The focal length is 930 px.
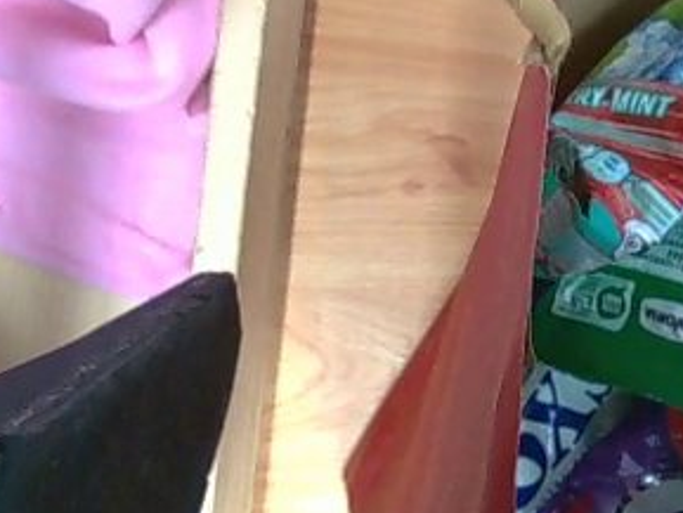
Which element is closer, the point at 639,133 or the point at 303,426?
the point at 639,133

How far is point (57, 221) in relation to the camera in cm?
38.6

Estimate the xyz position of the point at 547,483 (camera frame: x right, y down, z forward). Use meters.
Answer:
(0.058, 0.063, 0.256)

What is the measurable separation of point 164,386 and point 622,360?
15.5 cm

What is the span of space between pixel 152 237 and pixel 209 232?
0.057 metres

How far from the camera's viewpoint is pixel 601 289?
0.257m

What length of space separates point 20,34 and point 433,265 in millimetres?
177

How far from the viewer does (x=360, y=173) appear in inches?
14.67

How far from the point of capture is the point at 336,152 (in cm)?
37.4

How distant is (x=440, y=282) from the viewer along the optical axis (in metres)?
0.366

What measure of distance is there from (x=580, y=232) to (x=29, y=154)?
261mm

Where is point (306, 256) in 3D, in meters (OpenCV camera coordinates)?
(-0.013, 0.000, 0.377)

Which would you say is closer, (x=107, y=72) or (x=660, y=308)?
(x=660, y=308)

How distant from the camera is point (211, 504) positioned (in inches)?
13.05

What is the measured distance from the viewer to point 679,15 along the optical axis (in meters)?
0.202

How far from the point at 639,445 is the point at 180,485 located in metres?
0.139

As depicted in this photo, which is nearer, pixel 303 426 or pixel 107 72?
pixel 107 72

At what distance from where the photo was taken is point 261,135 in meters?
0.338

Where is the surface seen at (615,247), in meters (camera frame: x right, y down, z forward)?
(0.057, -0.002, 0.187)

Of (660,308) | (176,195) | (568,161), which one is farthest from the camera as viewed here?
(176,195)

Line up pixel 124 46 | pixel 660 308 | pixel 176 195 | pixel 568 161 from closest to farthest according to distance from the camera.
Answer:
1. pixel 568 161
2. pixel 660 308
3. pixel 124 46
4. pixel 176 195

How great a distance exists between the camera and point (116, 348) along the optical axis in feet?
0.380

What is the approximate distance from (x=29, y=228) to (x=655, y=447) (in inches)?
10.43
